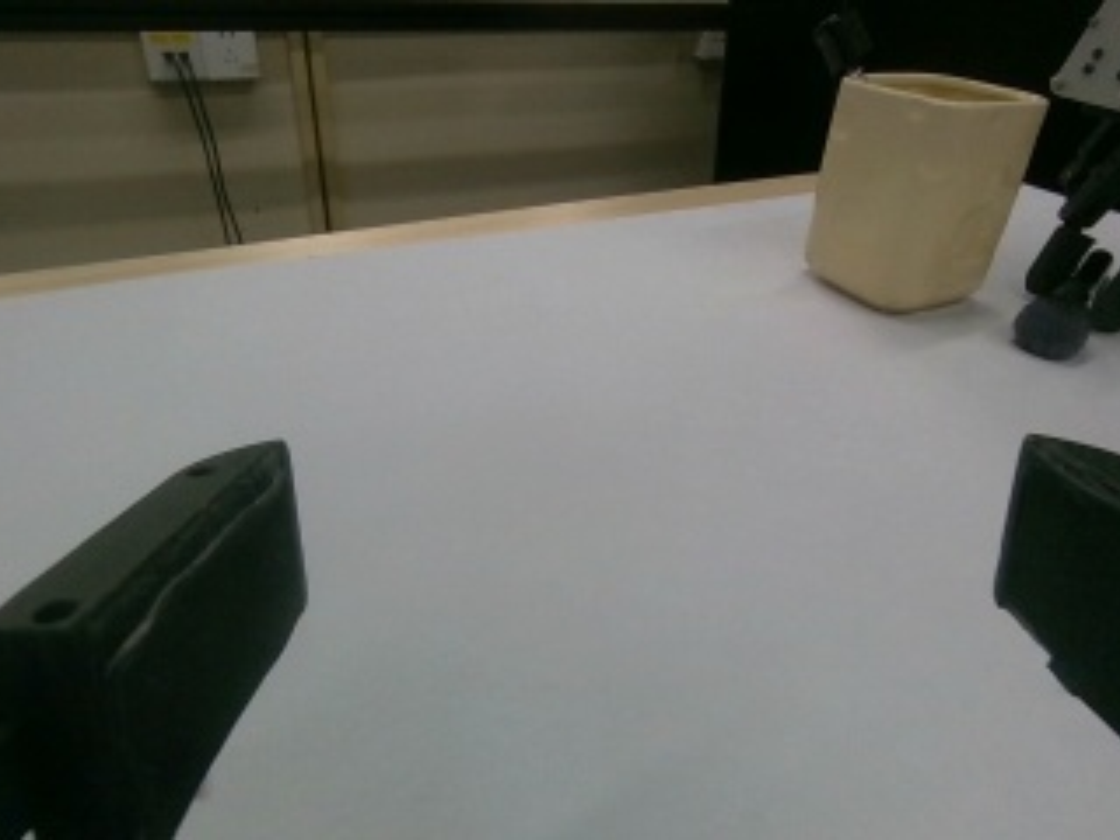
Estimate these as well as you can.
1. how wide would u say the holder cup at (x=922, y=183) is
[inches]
3.9 inches.
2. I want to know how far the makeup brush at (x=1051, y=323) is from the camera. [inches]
14.6 inches.
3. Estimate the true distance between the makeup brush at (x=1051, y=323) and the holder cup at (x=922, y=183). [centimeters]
9.4 centimeters.
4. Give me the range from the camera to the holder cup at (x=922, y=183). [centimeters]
36.8 centimeters.
